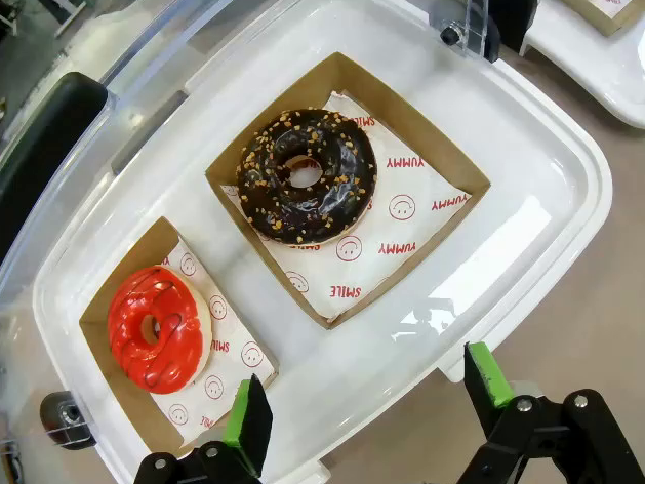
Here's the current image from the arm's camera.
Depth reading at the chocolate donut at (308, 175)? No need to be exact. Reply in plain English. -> Somewhere near 24 centimeters.
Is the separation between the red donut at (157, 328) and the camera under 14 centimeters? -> no
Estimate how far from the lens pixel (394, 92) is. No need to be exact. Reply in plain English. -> Somewhere near 22 centimeters.
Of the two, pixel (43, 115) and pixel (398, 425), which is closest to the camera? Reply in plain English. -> Pixel (43, 115) is closest.
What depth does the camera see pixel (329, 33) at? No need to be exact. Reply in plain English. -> Around 27 centimeters.
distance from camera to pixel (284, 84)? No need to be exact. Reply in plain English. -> Pixel (284, 84) sits about 28 centimeters away.
